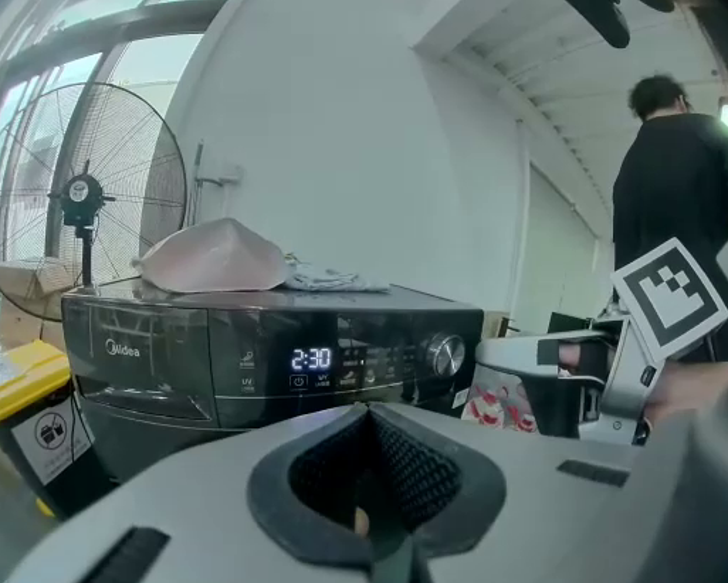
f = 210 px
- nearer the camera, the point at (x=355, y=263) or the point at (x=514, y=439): The point at (x=514, y=439)
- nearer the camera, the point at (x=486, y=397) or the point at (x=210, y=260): The point at (x=210, y=260)
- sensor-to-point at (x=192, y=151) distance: 650 mm
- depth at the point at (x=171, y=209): 655 mm
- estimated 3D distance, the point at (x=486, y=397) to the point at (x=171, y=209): 1723 mm
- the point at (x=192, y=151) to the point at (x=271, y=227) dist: 481 mm
